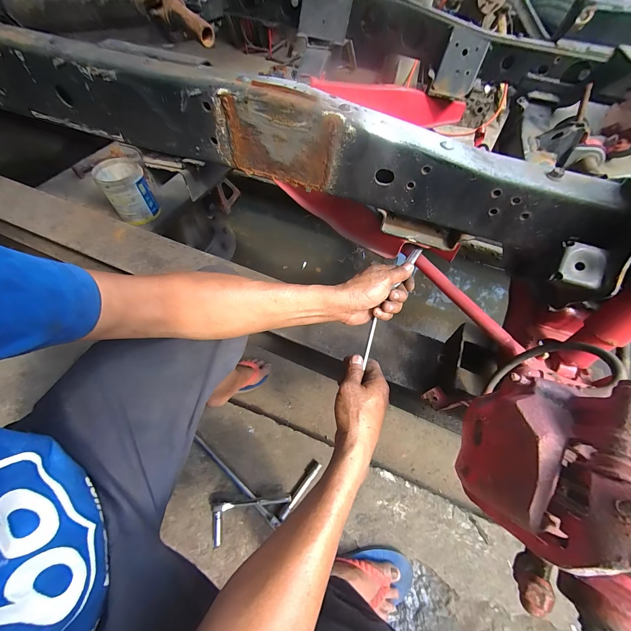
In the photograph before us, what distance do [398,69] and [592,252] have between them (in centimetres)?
173.9

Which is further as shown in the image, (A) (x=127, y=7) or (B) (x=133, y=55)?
(A) (x=127, y=7)

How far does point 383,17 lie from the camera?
0.74m

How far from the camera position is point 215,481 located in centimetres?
68.0

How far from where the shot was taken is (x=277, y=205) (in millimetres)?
1289

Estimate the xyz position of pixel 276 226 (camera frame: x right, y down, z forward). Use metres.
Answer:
(-0.186, -0.422, 1.281)

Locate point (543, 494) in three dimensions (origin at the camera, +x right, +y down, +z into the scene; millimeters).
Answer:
(172, 135, 205)

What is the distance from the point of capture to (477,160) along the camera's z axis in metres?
0.33

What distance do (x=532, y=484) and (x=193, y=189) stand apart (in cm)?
56.5

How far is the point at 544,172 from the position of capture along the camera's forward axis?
32.4 cm

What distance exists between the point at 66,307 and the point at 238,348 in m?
0.25

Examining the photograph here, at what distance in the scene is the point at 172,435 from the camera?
39.3 cm

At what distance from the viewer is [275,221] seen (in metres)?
1.28

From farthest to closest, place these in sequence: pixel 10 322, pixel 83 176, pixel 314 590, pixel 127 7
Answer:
pixel 83 176, pixel 127 7, pixel 314 590, pixel 10 322

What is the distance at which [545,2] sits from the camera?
1.42 metres

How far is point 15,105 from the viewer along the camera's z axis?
16.47 inches

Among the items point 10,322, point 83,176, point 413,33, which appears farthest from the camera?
point 83,176

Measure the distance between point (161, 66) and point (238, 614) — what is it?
1.883ft

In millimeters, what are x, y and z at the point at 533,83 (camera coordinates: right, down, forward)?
(583, -622, 726)

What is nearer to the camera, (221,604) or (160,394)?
(221,604)

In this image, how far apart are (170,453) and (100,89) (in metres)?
0.50

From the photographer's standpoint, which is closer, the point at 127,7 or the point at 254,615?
the point at 254,615

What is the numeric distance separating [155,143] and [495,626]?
109.5 cm
